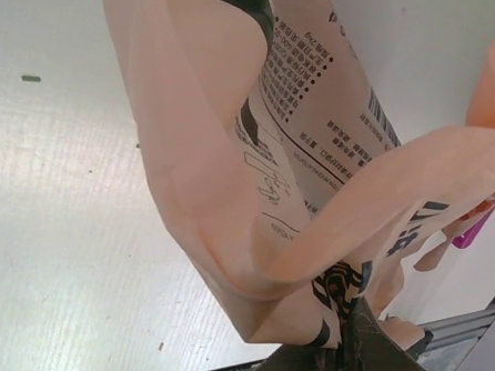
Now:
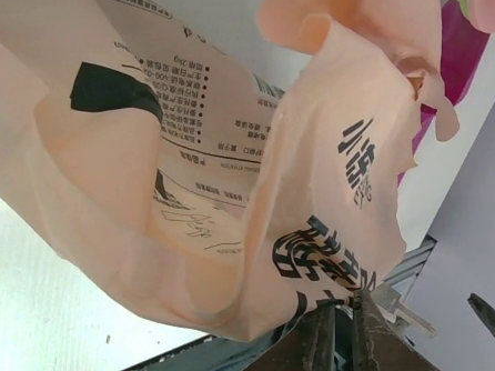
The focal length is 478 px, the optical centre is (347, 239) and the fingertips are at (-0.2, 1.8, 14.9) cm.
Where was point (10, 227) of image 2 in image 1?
[93, 223]
